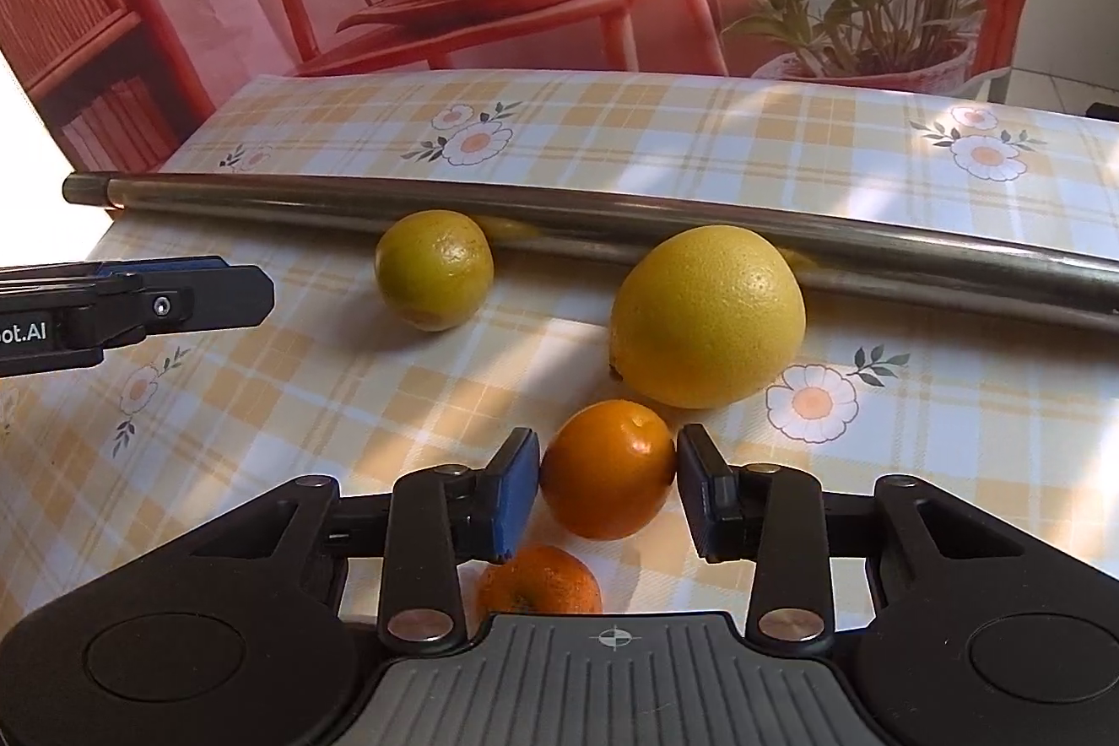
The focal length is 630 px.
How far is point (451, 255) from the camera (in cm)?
22.3
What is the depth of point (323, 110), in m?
0.41
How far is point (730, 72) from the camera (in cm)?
67.7
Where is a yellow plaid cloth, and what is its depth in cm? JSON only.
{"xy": [1074, 462], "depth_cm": 15.9}
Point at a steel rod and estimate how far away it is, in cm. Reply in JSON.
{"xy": [985, 276], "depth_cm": 18.7}
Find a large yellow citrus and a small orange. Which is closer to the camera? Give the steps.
Large yellow citrus: pixel (709, 314), depth ~ 17.4 cm
Small orange: pixel (605, 478), depth ~ 12.9 cm
Depths: 12.9 < 17.4
Closer: small orange
